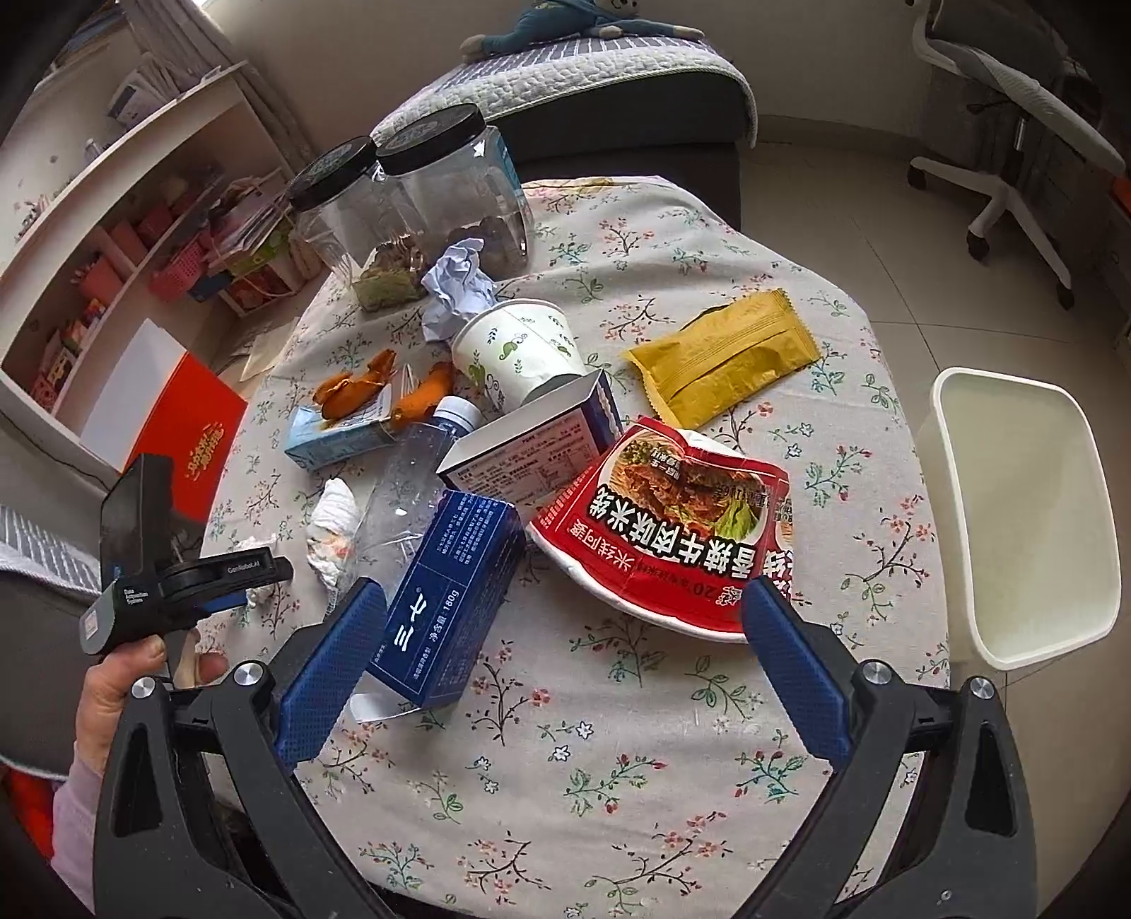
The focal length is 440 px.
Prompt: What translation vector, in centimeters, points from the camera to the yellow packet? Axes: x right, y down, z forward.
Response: (11.2, -7.3, 25.3)

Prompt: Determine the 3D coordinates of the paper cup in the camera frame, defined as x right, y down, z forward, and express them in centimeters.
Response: (-2.9, -6.7, 25.3)

